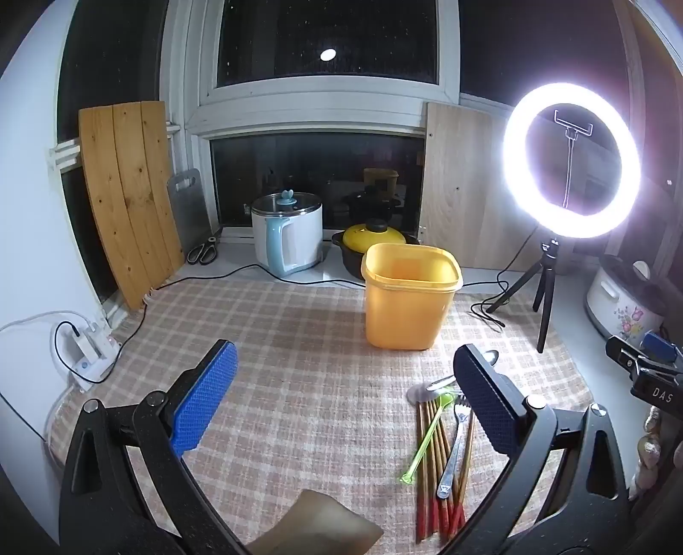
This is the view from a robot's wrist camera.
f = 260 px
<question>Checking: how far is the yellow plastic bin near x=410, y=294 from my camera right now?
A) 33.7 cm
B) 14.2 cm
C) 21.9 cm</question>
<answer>A</answer>
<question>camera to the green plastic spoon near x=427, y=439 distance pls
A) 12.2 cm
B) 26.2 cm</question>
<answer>B</answer>
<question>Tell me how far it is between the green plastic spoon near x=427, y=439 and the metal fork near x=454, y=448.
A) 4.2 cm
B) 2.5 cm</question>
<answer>A</answer>
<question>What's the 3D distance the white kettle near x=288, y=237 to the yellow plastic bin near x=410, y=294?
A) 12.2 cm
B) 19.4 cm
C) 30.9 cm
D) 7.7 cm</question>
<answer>C</answer>
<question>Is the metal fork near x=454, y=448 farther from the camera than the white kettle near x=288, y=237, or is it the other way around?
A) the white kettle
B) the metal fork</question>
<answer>A</answer>
